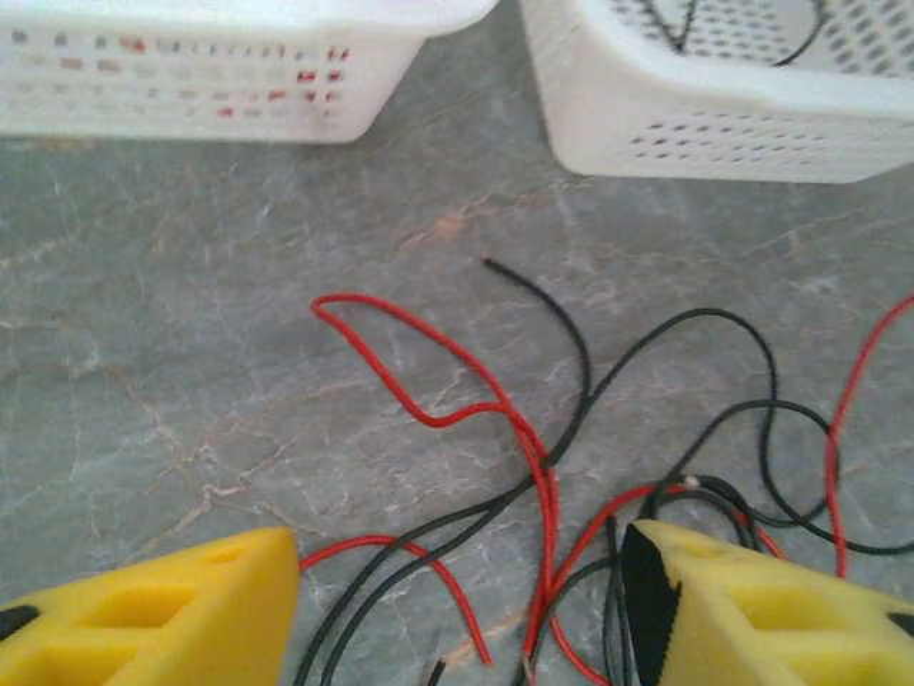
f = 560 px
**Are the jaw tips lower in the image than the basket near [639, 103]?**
Yes.

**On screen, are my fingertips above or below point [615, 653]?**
Above.

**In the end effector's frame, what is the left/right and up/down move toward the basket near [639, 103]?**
Right by 67 millimeters, up by 62 millimeters.

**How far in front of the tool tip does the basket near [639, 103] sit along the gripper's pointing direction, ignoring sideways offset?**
160 millimeters.

